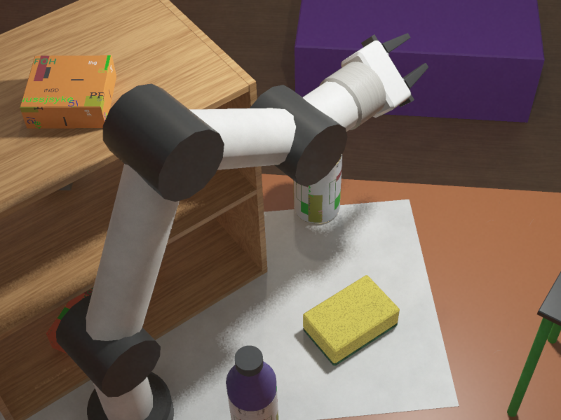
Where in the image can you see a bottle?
(252, 387)

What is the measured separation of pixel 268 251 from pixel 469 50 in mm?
1299

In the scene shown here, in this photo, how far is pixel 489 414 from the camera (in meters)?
1.065

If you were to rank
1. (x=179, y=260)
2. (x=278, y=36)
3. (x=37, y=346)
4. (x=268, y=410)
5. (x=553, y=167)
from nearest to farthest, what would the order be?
1. (x=268, y=410)
2. (x=37, y=346)
3. (x=179, y=260)
4. (x=553, y=167)
5. (x=278, y=36)

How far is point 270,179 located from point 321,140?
414mm

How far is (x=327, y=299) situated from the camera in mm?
1128

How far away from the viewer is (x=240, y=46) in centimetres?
271.4

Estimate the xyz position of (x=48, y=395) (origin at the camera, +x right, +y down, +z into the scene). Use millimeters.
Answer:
(-285, 228, 1085)

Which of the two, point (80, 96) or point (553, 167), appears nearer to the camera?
point (80, 96)

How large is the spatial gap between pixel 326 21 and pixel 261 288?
1380mm

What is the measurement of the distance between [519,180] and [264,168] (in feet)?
2.235

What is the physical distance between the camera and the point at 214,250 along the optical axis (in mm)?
1218

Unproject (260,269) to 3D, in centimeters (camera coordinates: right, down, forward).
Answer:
(-2.7, 8.0, 119.7)

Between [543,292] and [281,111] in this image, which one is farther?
[543,292]

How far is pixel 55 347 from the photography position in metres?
1.121

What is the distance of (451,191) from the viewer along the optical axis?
128.7cm

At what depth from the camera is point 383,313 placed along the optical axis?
1.113 meters

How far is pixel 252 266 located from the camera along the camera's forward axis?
3.938 ft
